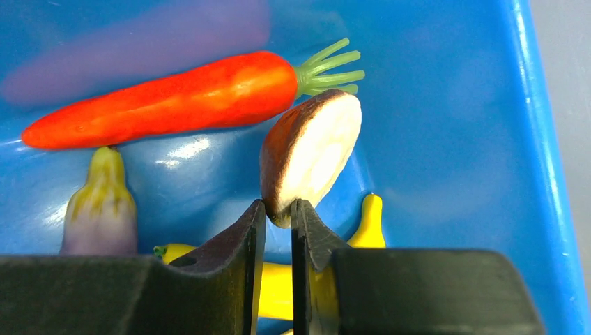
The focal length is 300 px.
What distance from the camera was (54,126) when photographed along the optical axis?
145 mm

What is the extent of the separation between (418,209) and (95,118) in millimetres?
210

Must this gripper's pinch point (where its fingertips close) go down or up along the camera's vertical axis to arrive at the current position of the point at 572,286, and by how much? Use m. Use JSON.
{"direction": "down", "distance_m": 0.046}

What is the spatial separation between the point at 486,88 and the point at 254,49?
0.13 m

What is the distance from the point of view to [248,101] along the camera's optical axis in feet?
0.56

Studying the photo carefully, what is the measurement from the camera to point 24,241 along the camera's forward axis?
14.9 centimetres

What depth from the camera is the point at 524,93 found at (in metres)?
0.15

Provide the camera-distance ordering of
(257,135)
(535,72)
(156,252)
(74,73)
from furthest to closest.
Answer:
1. (257,135)
2. (156,252)
3. (535,72)
4. (74,73)

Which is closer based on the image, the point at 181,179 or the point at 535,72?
the point at 535,72

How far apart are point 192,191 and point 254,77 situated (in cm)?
7.9

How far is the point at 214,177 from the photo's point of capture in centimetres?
19.3

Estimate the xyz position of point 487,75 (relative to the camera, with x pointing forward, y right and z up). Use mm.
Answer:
(156, 100, 49)

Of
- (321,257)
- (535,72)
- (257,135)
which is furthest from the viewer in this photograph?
(257,135)

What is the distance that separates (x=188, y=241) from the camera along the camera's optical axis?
18.6 centimetres

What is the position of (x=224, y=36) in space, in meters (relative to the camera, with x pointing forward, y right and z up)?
(0.144, -0.034, 0.064)

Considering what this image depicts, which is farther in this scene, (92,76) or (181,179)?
(181,179)

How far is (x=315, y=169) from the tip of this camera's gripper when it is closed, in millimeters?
25

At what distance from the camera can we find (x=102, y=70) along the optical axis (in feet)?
0.43

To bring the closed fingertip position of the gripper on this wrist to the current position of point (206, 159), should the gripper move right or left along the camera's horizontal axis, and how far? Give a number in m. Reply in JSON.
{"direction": "left", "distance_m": 0.048}

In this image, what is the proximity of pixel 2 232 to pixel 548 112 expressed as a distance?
10.88 inches

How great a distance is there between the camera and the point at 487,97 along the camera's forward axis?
16.0 centimetres

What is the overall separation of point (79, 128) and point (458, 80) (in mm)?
200

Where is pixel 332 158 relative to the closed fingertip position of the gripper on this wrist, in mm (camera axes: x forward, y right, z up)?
(11, 27, 24)

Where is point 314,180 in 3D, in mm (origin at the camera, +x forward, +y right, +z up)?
(155, 10, -5)

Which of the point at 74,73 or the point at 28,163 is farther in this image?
the point at 28,163

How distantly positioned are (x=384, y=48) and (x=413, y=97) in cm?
3.6

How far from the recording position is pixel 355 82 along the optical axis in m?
0.22
